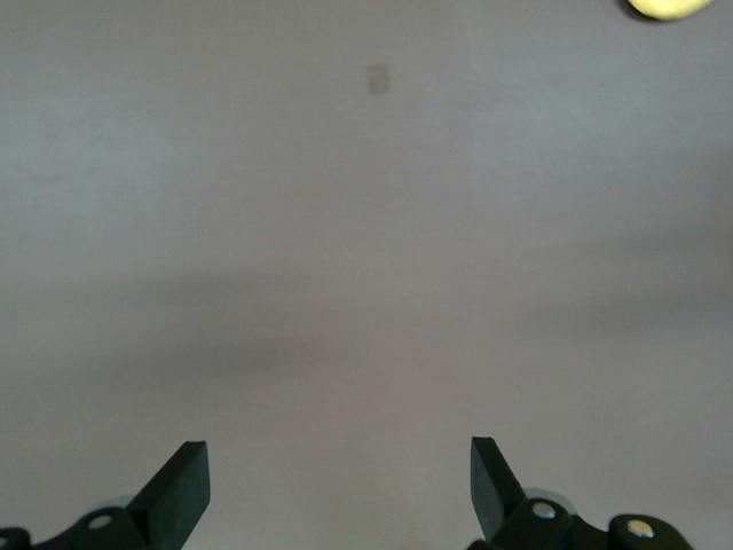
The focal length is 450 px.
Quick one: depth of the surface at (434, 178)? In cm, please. 49.7
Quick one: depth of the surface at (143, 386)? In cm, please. 54.6
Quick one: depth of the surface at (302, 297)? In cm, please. 52.3
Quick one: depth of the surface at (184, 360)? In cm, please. 53.9
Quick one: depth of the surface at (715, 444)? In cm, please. 57.3
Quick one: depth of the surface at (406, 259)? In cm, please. 51.6
